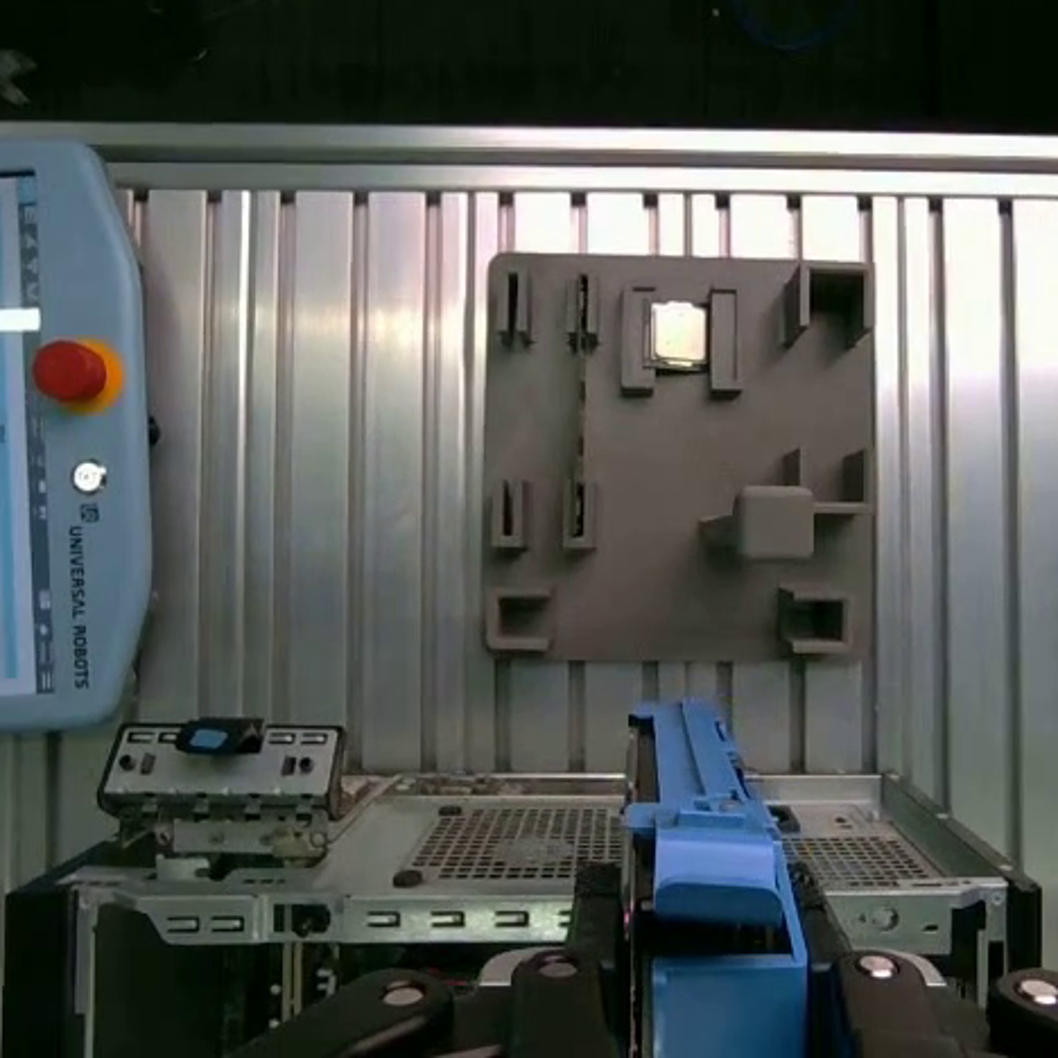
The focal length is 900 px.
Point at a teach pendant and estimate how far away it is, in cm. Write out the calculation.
Position in the image: (14, 426)
Edge pixels: (38, 141), (38, 729)
Span in pixels = 729 - 141 = 588 px
Real span: about 29.1 cm
Distance = focal length * real span / span in pixels = 900 * 29.1 / 588 = 44.5 cm
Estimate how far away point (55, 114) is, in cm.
128.6
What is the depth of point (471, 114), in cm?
131.1
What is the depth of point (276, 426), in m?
0.48
